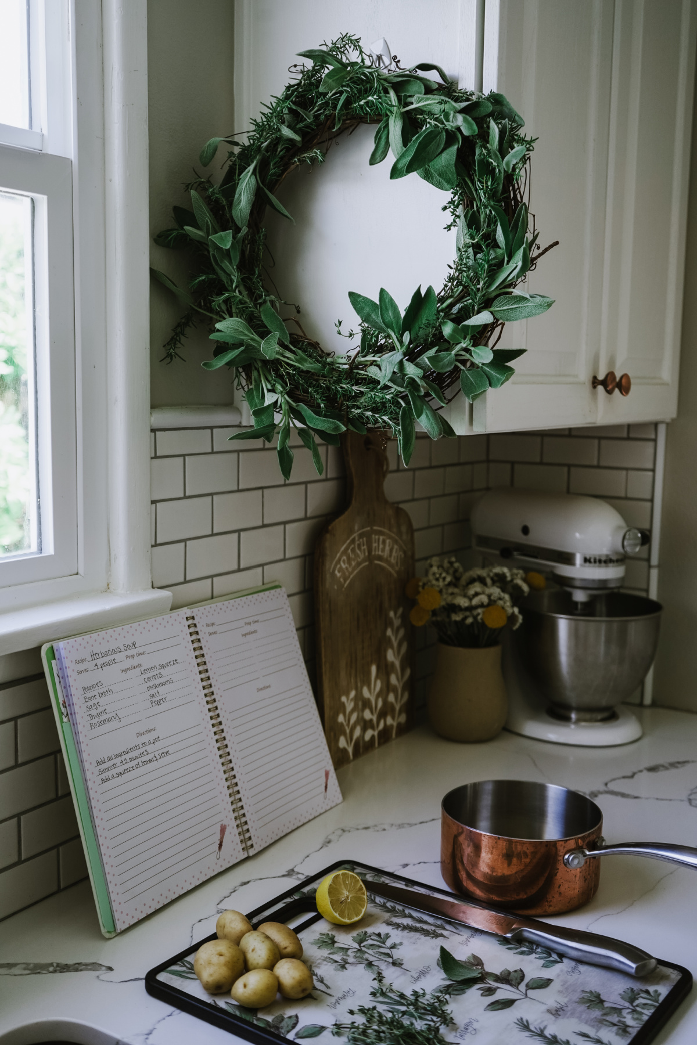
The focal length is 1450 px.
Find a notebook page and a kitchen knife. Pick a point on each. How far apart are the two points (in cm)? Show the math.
Notebook page: at (148, 761), depth ≈ 128.9 cm
Kitchen knife: at (525, 929), depth ≈ 120.9 cm
Offset in the image plane ≈ 34.9 cm
Depth offset = 128.9 - 120.9 = 8.0 cm
Total distance = √(offset in the image plane² + depth offset²) = √(34.9² + 8.0²) = 35.8 cm
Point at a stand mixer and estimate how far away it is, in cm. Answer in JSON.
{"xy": [570, 616], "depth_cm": 167.4}
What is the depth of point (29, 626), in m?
1.23
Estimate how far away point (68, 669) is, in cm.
124.0
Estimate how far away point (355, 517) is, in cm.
160.5
